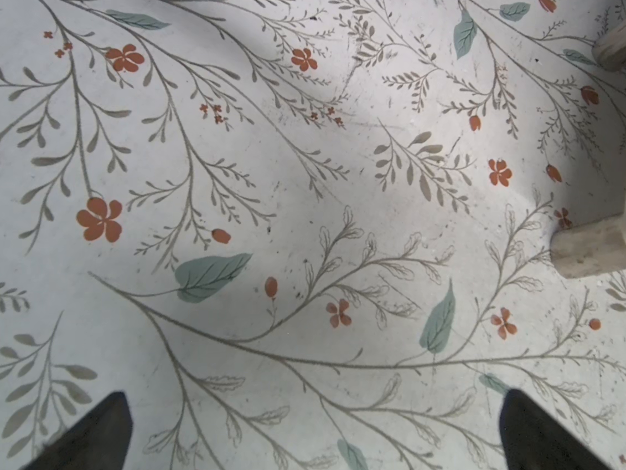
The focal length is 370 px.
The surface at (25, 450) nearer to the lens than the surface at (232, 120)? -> Yes
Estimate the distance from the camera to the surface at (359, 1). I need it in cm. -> About 21.9 centimeters from the camera.
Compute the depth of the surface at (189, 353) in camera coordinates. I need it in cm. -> That's 15.6 centimeters.
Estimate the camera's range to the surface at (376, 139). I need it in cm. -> It's 20.0 centimeters away.
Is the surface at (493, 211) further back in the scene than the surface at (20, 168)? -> Yes
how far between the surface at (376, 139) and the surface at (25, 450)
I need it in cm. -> My estimate is 18.9 centimeters.
